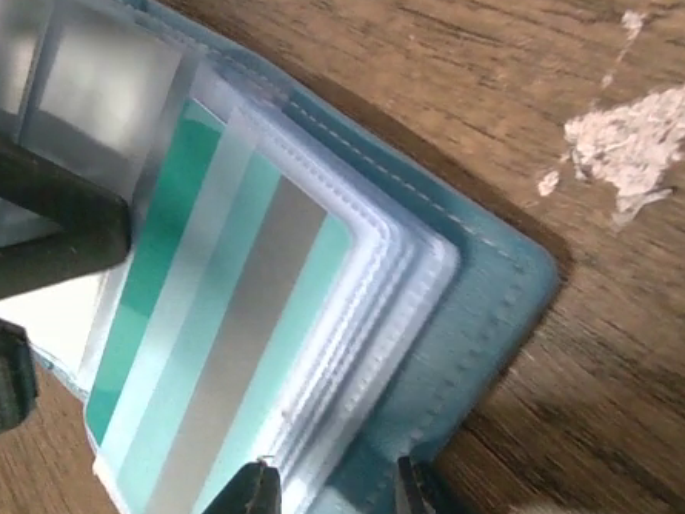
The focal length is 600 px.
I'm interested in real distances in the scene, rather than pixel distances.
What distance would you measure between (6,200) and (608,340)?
0.118 m

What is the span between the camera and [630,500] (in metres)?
0.076

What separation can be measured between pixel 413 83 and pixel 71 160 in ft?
0.264

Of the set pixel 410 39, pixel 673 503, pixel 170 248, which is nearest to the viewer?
pixel 673 503

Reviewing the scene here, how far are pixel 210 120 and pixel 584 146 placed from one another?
2.66 inches

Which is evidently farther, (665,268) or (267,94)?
(267,94)

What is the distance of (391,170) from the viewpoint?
9.7 cm

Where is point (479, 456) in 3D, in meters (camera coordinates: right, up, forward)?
(0.021, -0.030, 0.090)

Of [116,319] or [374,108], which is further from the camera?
[116,319]

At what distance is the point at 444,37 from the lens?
9.5cm

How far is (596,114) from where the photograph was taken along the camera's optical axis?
8.0 centimetres

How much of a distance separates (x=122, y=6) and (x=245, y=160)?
0.048m

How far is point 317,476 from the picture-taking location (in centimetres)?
9.9

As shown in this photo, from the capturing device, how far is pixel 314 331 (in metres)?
0.096

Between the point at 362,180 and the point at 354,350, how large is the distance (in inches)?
1.06

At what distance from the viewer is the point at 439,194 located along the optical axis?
9.1 cm

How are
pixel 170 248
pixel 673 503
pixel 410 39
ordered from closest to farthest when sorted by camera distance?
1. pixel 673 503
2. pixel 410 39
3. pixel 170 248

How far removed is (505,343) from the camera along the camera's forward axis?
0.086 m

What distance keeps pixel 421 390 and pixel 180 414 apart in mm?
52

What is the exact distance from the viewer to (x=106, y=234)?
0.130 m

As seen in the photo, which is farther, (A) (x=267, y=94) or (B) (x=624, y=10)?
(A) (x=267, y=94)

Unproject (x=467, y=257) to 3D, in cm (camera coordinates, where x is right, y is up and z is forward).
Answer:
(1.8, 0.0, 8.7)

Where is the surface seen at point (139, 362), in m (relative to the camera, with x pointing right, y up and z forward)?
(-0.043, -0.023, 0.126)
